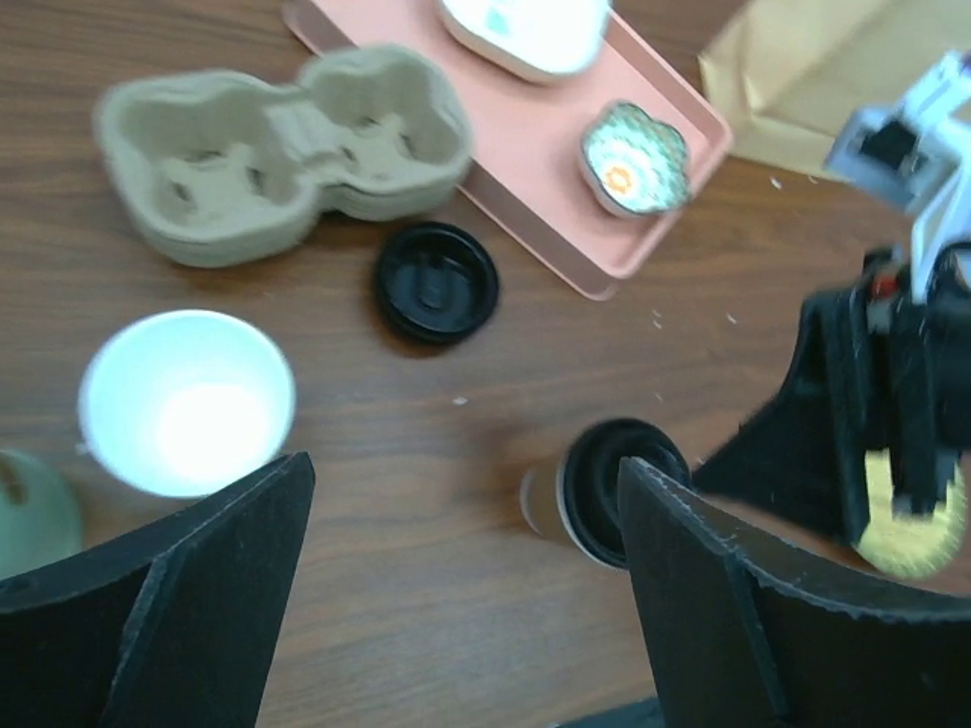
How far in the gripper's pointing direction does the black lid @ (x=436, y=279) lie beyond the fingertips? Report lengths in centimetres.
The forward offset of the black lid @ (x=436, y=279) from the gripper's fingertips along the gripper's axis is 25.1 cm.
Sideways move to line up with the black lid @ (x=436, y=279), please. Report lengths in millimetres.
The left/right displacement of the black lid @ (x=436, y=279) relative to the tool tip is 33 mm to the left.
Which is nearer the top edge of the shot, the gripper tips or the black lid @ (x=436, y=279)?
The black lid @ (x=436, y=279) is closer to the top edge than the gripper tips.
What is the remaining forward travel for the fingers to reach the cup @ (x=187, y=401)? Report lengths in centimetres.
Along the tool axis, the cup @ (x=187, y=401) sits beyond the tool tip by 9.0 cm.
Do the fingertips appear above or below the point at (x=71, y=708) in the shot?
The fingertips appear above the point at (x=71, y=708) in the shot.
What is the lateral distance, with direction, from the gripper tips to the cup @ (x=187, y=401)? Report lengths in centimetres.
The TCP must translate sideways to align with the cup @ (x=187, y=401), by 13.4 cm to the left.
